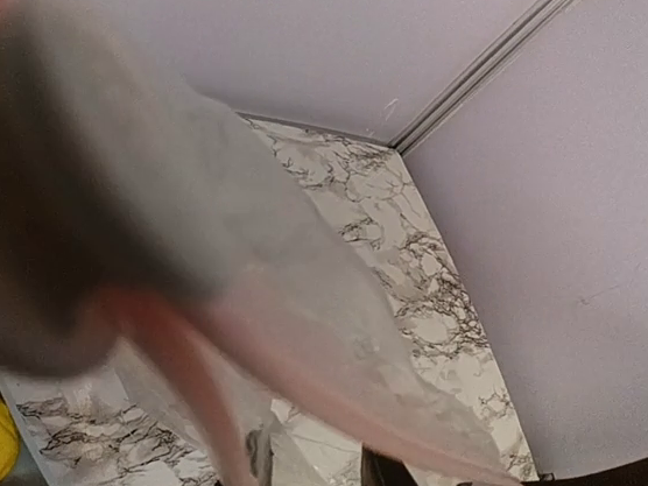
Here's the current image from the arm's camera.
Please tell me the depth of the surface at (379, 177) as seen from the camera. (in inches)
27.1 inches

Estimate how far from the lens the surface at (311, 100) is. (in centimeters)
62.3 centimeters

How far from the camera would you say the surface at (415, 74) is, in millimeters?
640 millimeters

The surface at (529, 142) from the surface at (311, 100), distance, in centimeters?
38.6 centimeters

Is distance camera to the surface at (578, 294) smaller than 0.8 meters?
yes

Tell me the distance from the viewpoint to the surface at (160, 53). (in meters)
0.435 meters

